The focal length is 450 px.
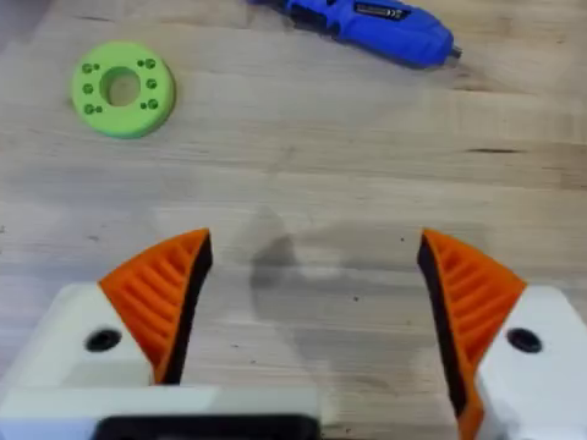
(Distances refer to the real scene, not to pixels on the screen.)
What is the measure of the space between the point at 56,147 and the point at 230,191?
0.171 metres

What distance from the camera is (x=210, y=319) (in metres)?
0.425

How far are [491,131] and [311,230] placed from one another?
20.3 centimetres

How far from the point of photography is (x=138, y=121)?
1.357 feet

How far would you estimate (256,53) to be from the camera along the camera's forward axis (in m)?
0.439

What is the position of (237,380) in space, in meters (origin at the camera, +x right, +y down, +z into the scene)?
(-0.052, 0.151, 0.423)

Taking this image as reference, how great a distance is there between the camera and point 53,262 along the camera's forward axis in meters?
0.426

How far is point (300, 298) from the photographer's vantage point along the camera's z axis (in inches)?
16.79

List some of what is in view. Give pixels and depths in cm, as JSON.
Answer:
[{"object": "disc", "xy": [122, 89], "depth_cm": 43.0}, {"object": "screwdriver", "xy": [365, 28], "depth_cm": 40.7}]

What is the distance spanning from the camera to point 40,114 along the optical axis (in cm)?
43.3

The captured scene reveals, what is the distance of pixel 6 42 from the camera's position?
1.434ft

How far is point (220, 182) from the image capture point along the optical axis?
0.431 meters

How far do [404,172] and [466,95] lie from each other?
0.100 metres

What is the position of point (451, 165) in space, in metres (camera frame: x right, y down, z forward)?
(0.155, -0.053, 0.435)

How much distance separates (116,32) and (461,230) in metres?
0.388
